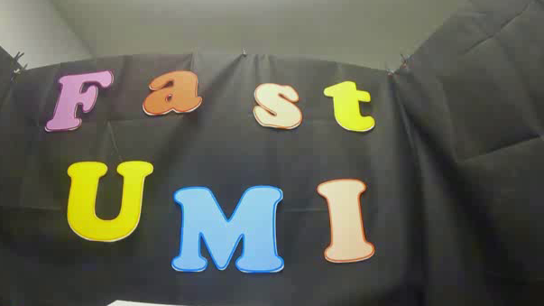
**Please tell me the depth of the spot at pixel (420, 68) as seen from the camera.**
1064 mm.

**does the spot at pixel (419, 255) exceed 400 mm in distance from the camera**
Yes.

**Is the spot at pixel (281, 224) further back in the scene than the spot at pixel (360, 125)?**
No.

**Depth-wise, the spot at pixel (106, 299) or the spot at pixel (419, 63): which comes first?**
The spot at pixel (106, 299).

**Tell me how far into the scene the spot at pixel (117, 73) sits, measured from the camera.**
1103 mm.

